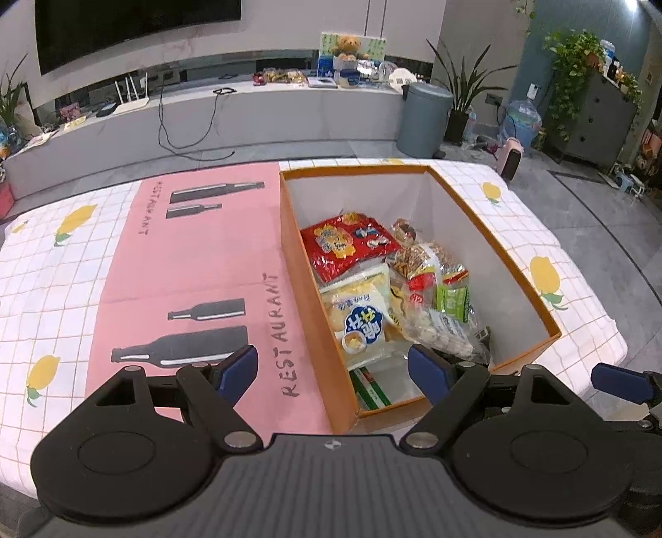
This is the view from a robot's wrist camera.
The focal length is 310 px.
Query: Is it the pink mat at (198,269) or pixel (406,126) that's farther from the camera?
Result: Pixel (406,126) sits farther back.
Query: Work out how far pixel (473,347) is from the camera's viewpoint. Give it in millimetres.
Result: About 286 millimetres from the camera.
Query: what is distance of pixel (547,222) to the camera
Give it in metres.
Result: The depth is 1.310 metres.
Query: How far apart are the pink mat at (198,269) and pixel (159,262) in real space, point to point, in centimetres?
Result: Roughly 6.5 centimetres.
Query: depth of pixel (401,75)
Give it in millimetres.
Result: The camera is 1393 millimetres from pixel (401,75).
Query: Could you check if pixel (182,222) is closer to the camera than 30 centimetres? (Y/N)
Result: N
